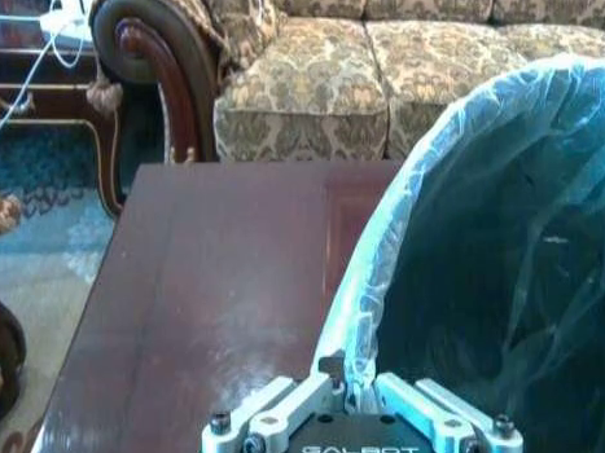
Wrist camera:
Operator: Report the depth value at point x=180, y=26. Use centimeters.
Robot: 116.5
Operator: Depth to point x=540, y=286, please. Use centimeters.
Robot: 28.5
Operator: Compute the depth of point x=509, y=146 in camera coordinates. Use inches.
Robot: 9.2
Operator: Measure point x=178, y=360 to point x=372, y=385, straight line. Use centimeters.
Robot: 46.3
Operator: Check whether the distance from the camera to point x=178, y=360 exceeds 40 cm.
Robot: Yes
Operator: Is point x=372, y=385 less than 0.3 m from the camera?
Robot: Yes
